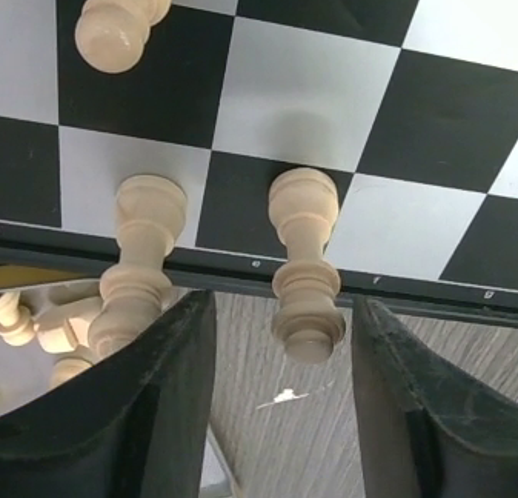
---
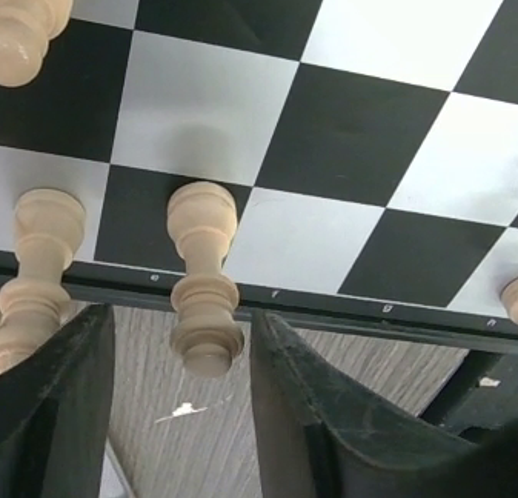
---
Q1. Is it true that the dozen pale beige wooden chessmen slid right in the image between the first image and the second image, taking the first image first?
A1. no

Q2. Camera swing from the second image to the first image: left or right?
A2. left

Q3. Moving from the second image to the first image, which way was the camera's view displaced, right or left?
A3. left

